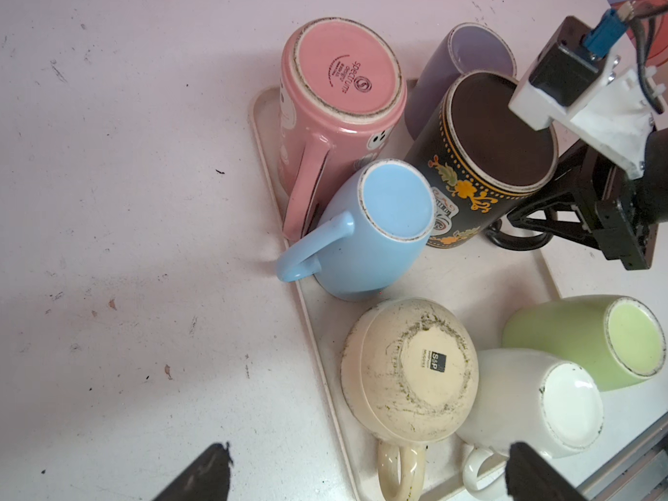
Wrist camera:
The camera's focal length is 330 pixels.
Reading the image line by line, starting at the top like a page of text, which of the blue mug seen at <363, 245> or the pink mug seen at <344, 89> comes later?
the blue mug
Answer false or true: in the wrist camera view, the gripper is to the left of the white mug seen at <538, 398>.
true
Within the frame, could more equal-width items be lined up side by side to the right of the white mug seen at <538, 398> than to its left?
no
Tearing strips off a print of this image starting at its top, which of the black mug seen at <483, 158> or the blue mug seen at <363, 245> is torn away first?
the black mug
